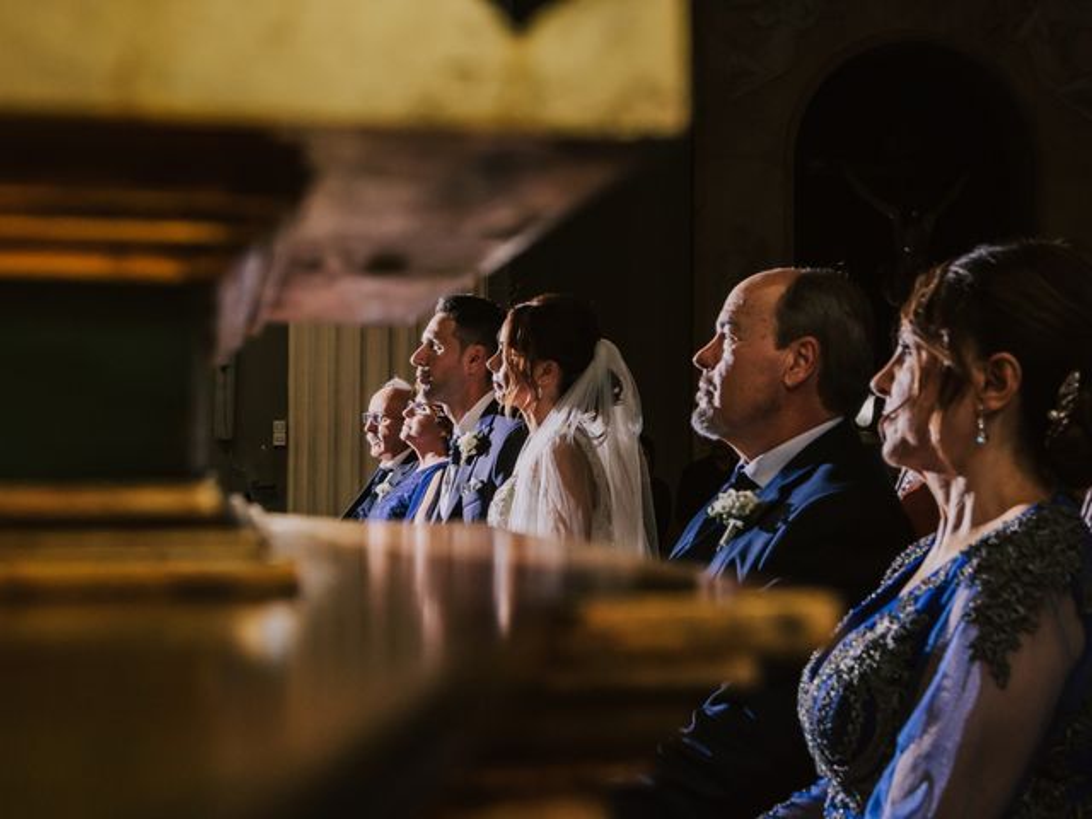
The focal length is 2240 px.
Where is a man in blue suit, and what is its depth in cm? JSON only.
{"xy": [794, 439], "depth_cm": 376.6}
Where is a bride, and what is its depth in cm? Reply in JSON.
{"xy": [570, 429], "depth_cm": 465.6}
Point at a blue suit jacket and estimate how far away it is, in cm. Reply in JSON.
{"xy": [813, 522], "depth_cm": 351.0}
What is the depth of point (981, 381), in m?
3.12
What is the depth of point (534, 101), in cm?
199.8
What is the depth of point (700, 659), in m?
2.00
